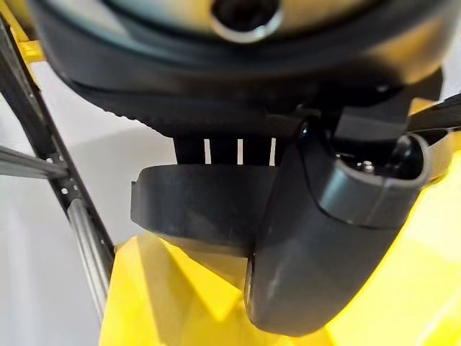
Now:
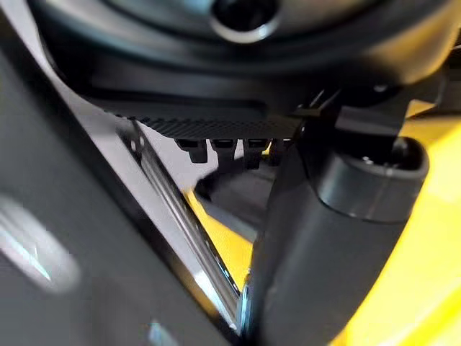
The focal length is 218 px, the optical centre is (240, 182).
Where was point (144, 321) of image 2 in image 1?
out of view
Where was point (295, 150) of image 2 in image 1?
on the gripper
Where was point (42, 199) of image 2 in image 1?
out of view
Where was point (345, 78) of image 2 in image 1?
on the gripper
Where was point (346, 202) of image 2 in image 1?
on the gripper
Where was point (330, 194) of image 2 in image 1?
moved
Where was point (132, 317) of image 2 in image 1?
out of view
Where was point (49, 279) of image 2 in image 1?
out of view
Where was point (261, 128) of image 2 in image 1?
on the gripper
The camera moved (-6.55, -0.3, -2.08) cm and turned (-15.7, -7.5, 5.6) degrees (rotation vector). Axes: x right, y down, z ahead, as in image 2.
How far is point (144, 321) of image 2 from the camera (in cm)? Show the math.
Match in image 1: out of view, so can't triangulate
Estimated depth ≈ 7.0 cm
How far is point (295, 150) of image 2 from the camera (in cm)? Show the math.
Match in image 1: it moves with the camera, so can't triangulate
Estimated depth ≈ 6.9 cm
